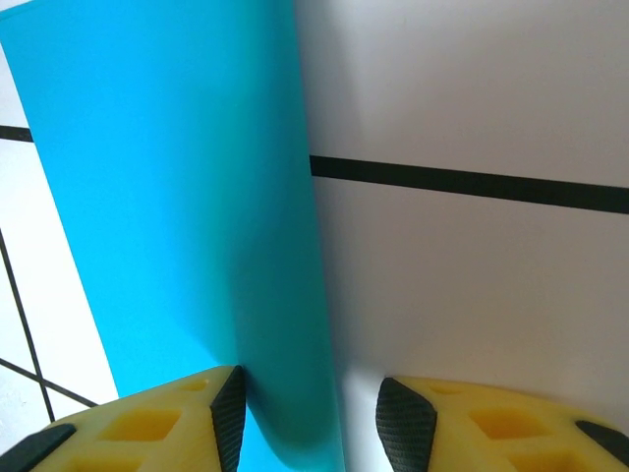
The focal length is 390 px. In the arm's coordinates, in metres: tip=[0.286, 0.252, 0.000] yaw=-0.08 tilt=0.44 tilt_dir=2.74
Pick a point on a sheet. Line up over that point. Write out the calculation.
Sheet: pixel (167, 197)
Where the gripper would land: (322, 383)
Gap right in the image ≈ -0.032 m
Gap up in the image ≈ 0.046 m
Image right, in the arm's axes = (cos(yaw), sin(yaw)) = (cos(-0.08), sin(-0.08)) = (0.997, -0.080)
Image up, in the arm's axes = (-sin(yaw), cos(yaw)) = (0.080, 0.997)
Move = gap right × image right + gap up × image up = -0.032 × (0.997, -0.080) + 0.046 × (0.080, 0.997) = (-0.028, 0.048) m
Target = tip + move = (0.286, 0.252) + (-0.028, 0.048) = (0.258, 0.300) m
Length of the move = √((-0.028)² + 0.048²) = 0.056 m
Lined up before moving (within 0.02 m)? 0.056 ≥ 0.02, so no
